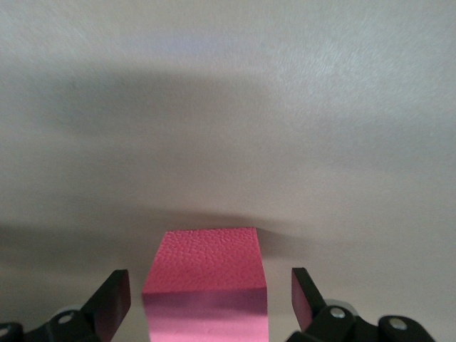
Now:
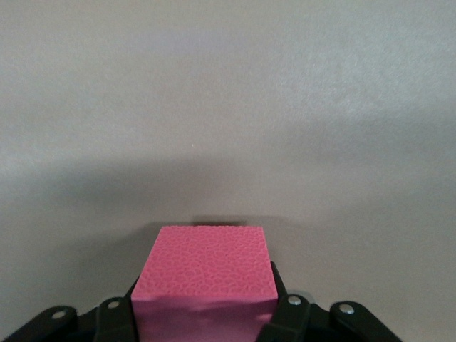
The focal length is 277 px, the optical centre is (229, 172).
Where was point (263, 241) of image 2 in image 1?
moved
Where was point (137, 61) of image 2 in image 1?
out of view
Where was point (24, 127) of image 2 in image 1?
out of view
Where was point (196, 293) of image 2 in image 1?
moved
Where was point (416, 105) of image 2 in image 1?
[0, 119]
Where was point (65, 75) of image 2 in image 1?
out of view
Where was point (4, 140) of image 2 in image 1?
out of view
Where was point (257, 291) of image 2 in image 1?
moved
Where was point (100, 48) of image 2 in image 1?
out of view
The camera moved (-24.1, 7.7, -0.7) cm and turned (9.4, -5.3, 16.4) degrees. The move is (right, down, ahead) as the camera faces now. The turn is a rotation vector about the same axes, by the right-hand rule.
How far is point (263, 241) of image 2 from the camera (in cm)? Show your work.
Match in image 1: it moved, so can't triangulate
Depth by eye ≈ 14.9 cm
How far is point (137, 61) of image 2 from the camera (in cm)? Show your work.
Match in image 1: out of view, so can't triangulate
Depth by eye ≈ 17.9 cm
